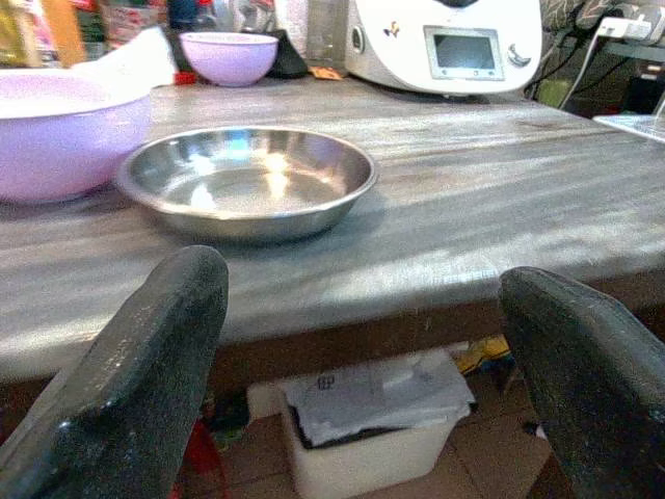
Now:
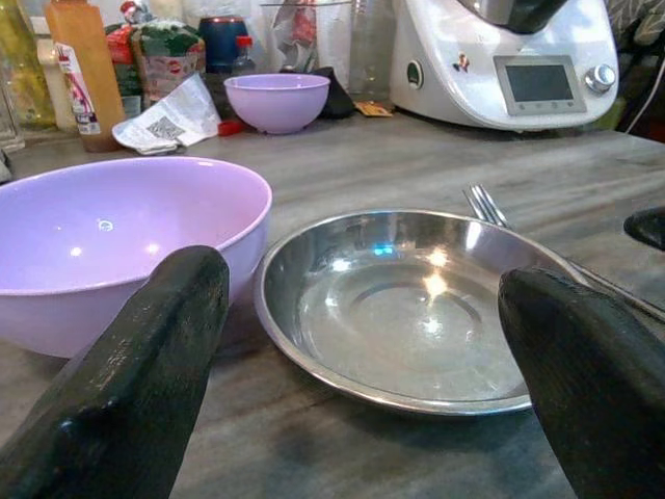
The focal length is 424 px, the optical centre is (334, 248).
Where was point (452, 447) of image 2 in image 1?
[236, 259]
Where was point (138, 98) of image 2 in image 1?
[101, 44]
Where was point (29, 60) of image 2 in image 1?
[2, 4]
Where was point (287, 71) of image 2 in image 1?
[246, 32]
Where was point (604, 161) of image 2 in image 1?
[506, 122]
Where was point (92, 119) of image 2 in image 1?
[54, 57]
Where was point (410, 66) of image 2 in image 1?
[354, 31]
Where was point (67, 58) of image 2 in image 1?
[30, 1]
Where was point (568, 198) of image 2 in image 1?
[449, 142]
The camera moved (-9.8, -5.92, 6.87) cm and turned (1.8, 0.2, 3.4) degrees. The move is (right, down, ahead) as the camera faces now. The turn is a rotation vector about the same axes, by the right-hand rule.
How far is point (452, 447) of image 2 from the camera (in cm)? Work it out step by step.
In image 1: (236, 259)
Lens distortion: small
With the camera's turn undone = (236, 259) rotated by (-1.8, -0.2, -3.4) degrees = (236, 278)
Parallax in x = 236 − 452 = -216 px
Pixels from centre = 236 − 334 = -98 px
Depth = (focal length × move right − pixels from centre × move ahead) ÷ parallax = (424 × (-9.8) − (-98) × 6.87) ÷ (-216) = (-4155.2 − (-673.26)) ÷ (-216) = -3481.94 ÷ (-216) = 16.1 cm
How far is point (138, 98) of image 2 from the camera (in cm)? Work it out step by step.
In image 1: (101, 44)
Lens distortion: small
With the camera's turn undone = (101, 44) rotated by (-1.8, -0.2, -3.4) degrees = (91, 74)
Parallax in x = 91 − 138 = -47 px
Pixels from centre = 91 − 334 = -243 px
Depth = (focal length × move right − pixels from centre × move ahead) ÷ parallax = (424 × (-9.8) − (-243) × 6.87) ÷ (-47) = (-4155.2 − (-1669.41)) ÷ (-47) = -2485.79 ÷ (-47) = 52.9 cm
